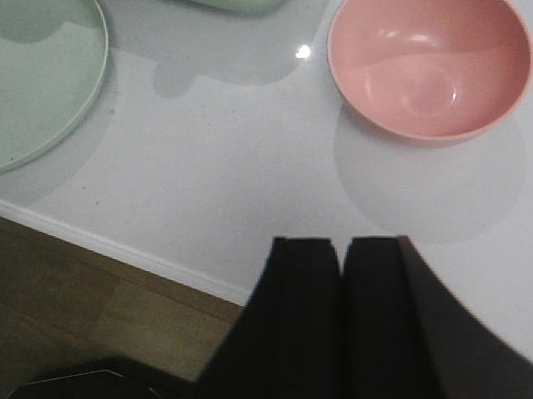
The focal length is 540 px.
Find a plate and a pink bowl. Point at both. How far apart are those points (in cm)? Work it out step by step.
Plate: pixel (46, 35), depth: about 41.4 cm
Pink bowl: pixel (430, 49), depth: about 40.2 cm
Gap in the image plane: about 29.1 cm
Depth gap = 41.4 - 40.2 = 1.2 cm
Straight-line distance = sqrt(gap in the image plane^2 + depth gap^2) = sqrt(29.1^2 + 1.2^2) = 29.1 cm
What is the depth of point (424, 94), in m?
0.395
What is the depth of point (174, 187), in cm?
37.2
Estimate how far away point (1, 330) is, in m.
1.074
